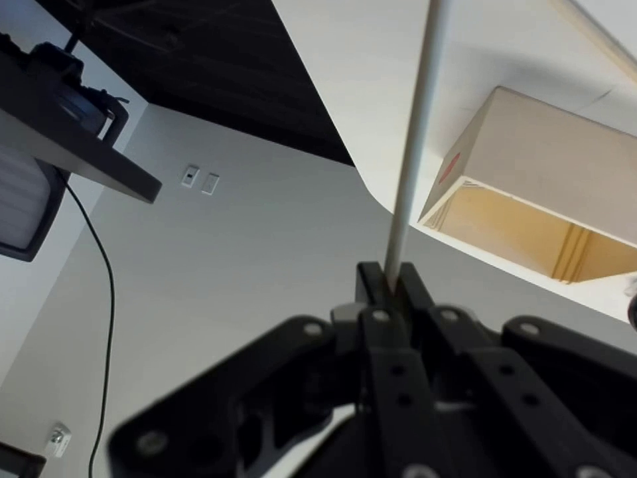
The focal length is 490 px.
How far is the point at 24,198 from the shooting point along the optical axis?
1610mm

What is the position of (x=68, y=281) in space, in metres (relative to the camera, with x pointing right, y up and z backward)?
(-1.627, -0.278, -3.089)

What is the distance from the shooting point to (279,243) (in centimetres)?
288.8

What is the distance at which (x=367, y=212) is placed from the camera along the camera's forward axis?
2850mm

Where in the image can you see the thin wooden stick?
(415,145)

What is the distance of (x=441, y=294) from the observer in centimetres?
260.6

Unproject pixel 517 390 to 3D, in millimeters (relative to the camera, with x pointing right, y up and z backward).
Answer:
(37, -29, -94)

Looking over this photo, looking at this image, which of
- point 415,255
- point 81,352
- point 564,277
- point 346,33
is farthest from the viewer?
point 81,352

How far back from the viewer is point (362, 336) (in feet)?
0.394

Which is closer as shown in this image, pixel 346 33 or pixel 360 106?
pixel 346 33

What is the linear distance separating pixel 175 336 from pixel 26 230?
1.354m

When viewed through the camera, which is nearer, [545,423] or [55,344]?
[545,423]

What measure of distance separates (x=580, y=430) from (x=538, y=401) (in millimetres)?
10

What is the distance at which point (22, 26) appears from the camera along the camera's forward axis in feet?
7.083

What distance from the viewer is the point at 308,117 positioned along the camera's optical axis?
265.8 cm

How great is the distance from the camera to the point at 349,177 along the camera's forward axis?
2941 mm

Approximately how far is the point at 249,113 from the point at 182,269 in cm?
103.5

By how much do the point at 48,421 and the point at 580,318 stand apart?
3019 mm
